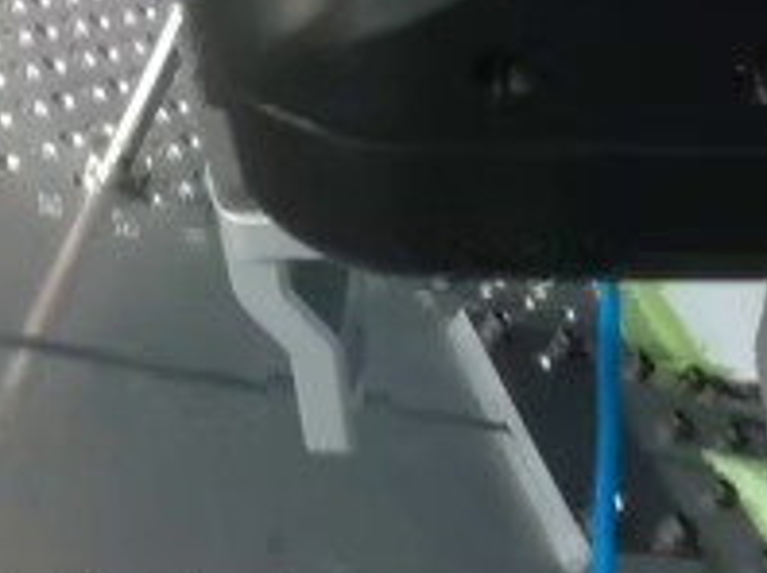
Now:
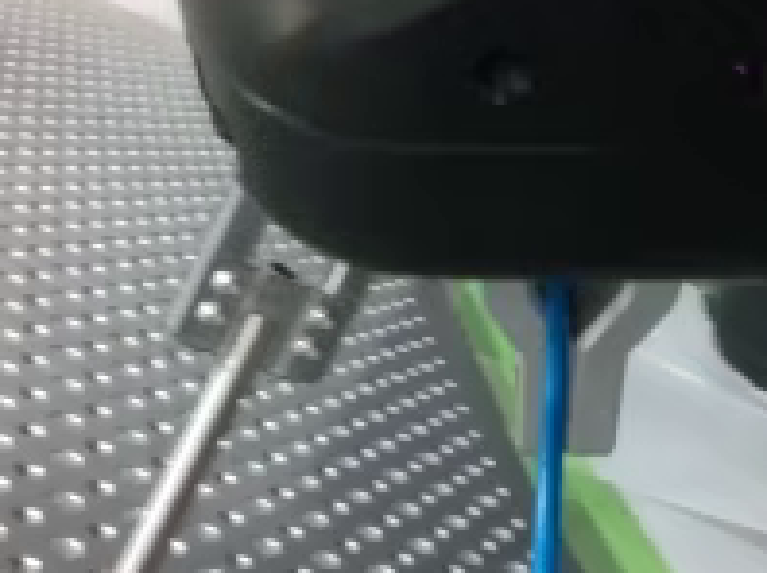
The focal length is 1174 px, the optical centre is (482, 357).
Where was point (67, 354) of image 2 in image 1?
out of view
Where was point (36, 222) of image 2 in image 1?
out of view
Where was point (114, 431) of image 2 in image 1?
out of view
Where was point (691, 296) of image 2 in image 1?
out of view
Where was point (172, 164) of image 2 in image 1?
out of view
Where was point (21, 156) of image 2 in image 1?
out of view
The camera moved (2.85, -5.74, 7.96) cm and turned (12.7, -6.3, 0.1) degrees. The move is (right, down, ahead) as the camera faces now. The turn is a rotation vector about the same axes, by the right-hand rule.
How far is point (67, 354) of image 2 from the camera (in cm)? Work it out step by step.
In image 1: out of view, so can't triangulate
Depth by eye ≈ 39.8 cm
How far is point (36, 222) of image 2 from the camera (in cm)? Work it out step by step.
In image 1: out of view, so can't triangulate
Depth by eye ≈ 46.7 cm
